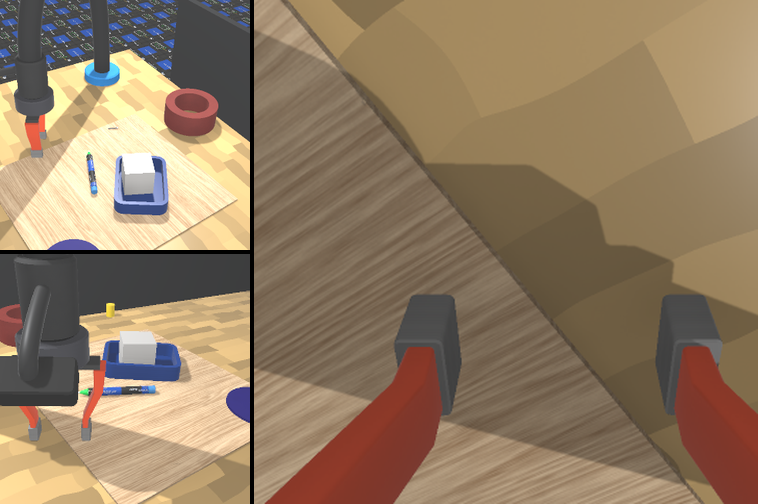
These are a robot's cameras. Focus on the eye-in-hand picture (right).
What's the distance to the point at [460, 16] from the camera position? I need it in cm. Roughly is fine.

12 centimetres.

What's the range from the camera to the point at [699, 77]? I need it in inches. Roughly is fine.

Roughly 5 inches from the viewpoint.

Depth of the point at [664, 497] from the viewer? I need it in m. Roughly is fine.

Maybe 0.19 metres.

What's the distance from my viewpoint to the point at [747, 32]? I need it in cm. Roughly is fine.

Roughly 12 centimetres from the viewpoint.

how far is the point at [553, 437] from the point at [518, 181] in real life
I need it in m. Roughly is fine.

Somewhere around 0.08 metres.

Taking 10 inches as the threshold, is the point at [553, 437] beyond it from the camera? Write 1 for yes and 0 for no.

0

